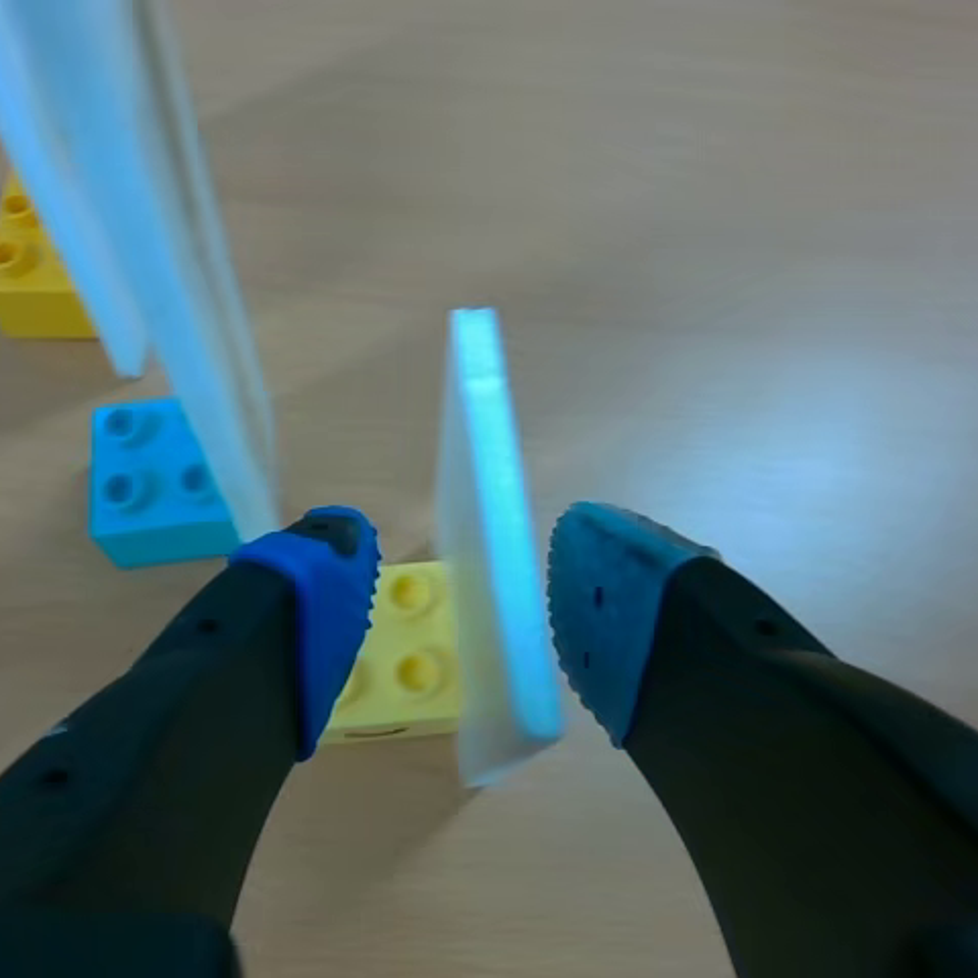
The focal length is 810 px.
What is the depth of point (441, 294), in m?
0.21
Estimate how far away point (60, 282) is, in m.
0.19
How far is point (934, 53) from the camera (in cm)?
25.0
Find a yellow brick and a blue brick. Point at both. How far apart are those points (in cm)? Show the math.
Yellow brick: at (404, 655), depth: about 15.3 cm
Blue brick: at (147, 479), depth: about 16.5 cm
Gap across the image: about 6.3 cm
Depth gap = 16.5 - 15.3 = 1.2 cm
Straight-line distance = sqrt(gap across the image^2 + depth gap^2) = sqrt(6.3^2 + 1.2^2) = 6.4 cm
